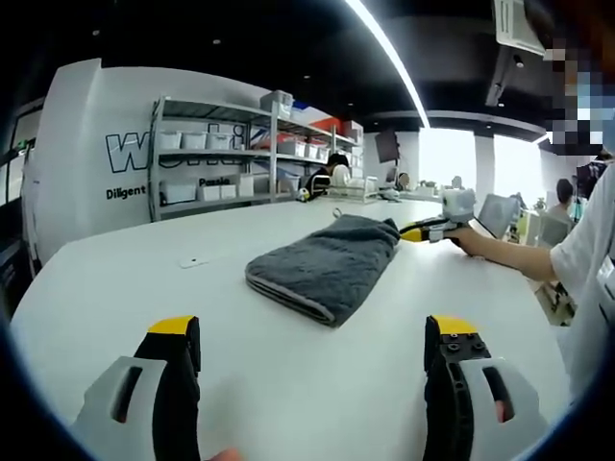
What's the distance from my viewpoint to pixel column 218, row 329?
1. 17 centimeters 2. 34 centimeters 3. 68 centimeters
1
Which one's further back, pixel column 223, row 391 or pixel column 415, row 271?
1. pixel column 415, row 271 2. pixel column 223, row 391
1
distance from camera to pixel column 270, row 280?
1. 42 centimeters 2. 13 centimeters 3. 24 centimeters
3
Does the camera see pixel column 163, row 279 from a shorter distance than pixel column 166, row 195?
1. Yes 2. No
1
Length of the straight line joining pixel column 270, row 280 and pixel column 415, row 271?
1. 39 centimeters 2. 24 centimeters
2
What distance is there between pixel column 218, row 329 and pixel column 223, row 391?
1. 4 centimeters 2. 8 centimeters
2
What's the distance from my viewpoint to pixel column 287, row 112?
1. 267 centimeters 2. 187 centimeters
1
